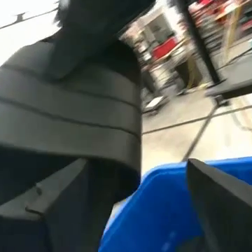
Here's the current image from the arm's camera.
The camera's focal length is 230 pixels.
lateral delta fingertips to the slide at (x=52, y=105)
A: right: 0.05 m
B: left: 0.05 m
B
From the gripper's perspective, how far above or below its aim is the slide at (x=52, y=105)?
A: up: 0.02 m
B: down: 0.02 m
A
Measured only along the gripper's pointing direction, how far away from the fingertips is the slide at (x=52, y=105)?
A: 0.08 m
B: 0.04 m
B
